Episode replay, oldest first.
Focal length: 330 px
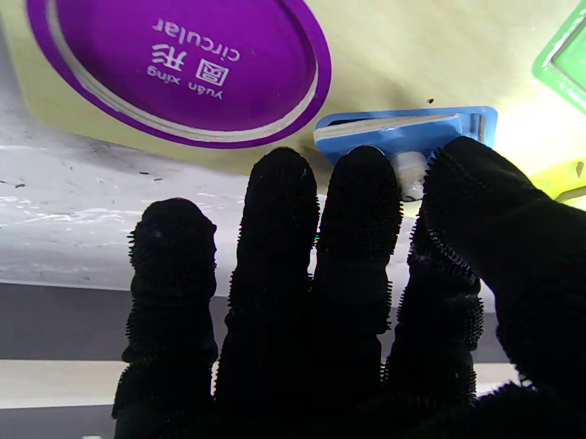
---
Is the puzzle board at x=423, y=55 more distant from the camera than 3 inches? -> No.
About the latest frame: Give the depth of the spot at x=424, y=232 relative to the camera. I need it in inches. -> 4
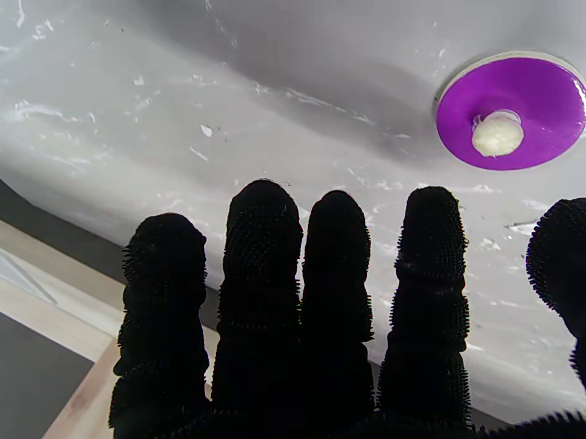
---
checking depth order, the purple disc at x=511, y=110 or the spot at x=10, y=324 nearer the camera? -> purple disc at x=511, y=110
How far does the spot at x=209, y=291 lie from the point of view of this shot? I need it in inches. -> 19
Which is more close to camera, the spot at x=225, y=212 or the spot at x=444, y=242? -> spot at x=444, y=242
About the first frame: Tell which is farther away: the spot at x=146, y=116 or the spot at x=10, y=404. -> spot at x=10, y=404
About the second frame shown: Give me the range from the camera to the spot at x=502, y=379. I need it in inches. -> 12
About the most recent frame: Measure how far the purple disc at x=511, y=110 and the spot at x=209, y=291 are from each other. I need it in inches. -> 17
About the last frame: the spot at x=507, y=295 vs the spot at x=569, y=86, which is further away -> spot at x=507, y=295
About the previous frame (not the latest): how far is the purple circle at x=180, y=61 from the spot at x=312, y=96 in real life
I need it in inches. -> 1
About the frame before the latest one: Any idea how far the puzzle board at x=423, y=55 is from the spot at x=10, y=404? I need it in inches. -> 15
